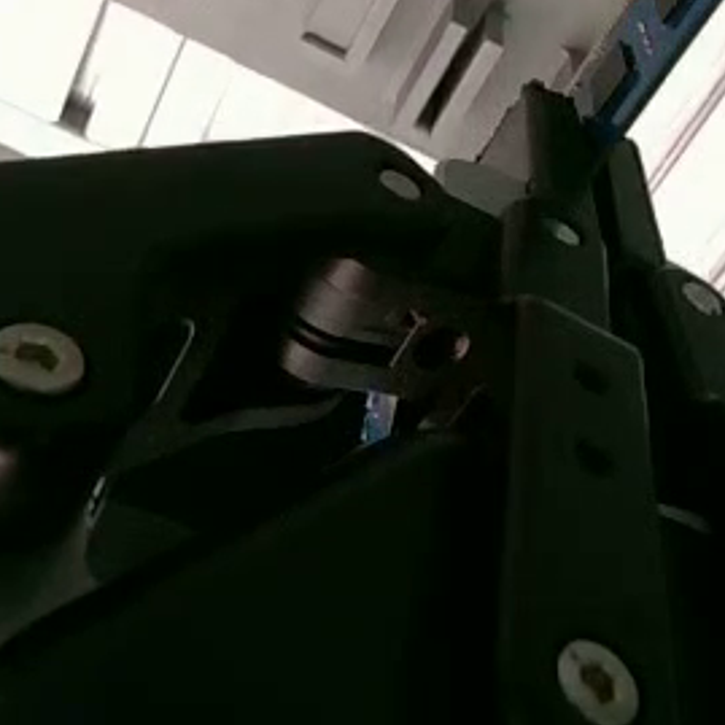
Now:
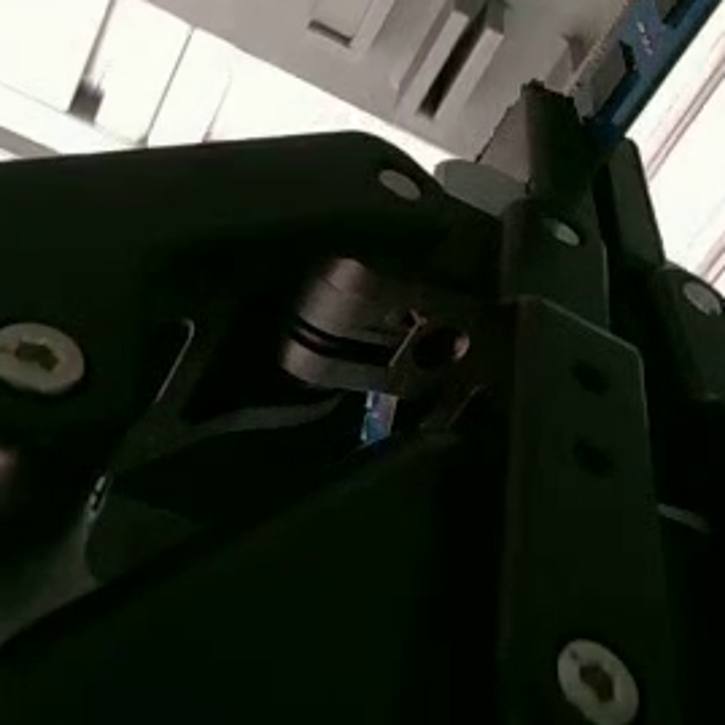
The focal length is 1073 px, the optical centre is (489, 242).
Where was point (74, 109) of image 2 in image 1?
[63, 120]
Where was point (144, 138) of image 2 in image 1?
[139, 143]
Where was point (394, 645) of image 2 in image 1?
on the gripper
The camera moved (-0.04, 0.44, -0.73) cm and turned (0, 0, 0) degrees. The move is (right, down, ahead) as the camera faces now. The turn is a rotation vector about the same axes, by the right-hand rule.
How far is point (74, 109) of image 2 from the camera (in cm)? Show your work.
In image 1: (63, 120)
Lens distortion: small
With the camera's turn undone = (63, 120) rotated by (0, 0, 0) degrees = (63, 120)
Parallax in x = 63 - 74 = -11 px
Pixels from centre = 63 - 489 = -426 px
Depth = (focal length · move right - pixels from centre · move ahead) / parallax = (1073 · (-0.04) - (-426) · (-0.73)) / (-11) = (-42.92 - 310.98) / (-11) = -353.9 / (-11) = 32.2 cm
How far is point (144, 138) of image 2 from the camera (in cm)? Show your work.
In image 1: (139, 143)
Lens distortion: small
With the camera's turn undone = (139, 143) rotated by (0, 0, 0) degrees = (139, 143)
Parallax in x = 139 - 144 = -5 px, too small to triangulate
Depth by eye ≈ 34.1 cm
